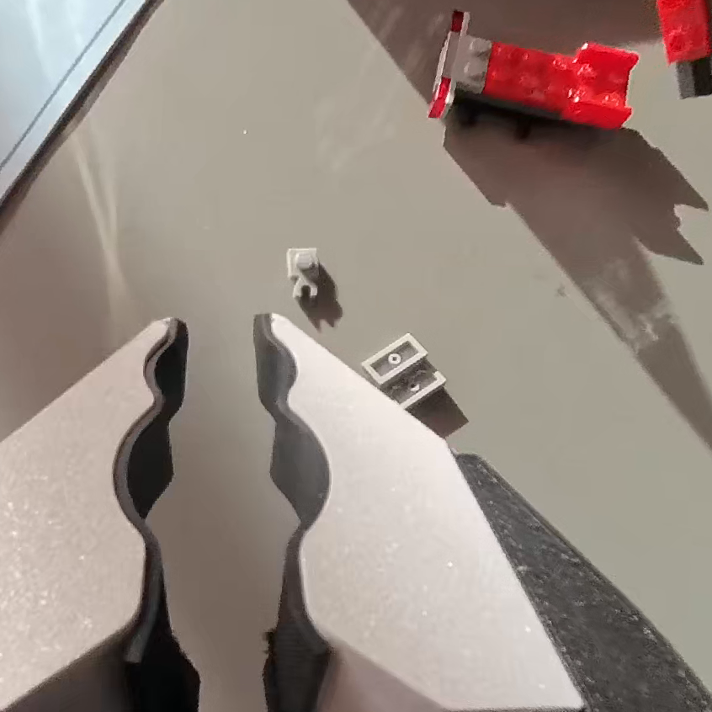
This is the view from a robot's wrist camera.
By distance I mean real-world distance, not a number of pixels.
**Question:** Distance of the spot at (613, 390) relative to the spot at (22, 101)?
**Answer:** 0.187m

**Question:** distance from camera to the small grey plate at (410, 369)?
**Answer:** 0.188m

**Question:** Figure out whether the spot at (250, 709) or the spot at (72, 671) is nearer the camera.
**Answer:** the spot at (72, 671)

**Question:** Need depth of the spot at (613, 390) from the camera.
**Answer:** 0.202m

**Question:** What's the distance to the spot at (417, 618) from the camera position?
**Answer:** 0.074m

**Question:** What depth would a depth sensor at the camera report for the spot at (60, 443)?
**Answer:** 0.090m

